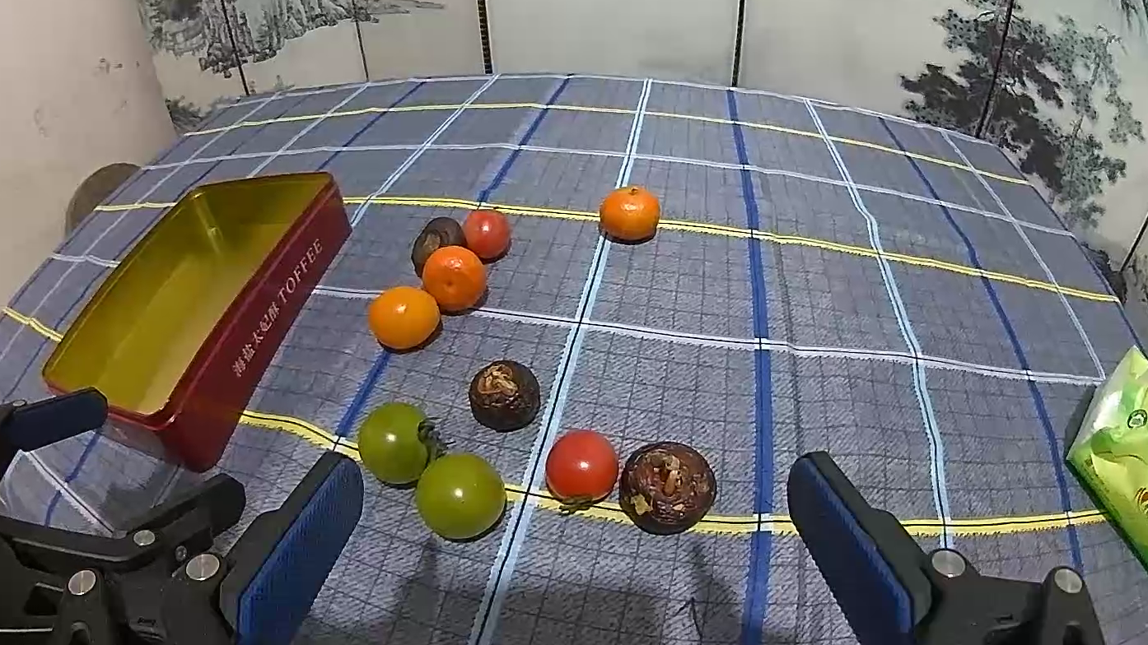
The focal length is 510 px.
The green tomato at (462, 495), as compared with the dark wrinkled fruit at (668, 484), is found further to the left in the image.
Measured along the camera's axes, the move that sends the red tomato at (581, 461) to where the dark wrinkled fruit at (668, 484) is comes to 35 millimetres to the right, 8 millimetres down and 8 millimetres back.
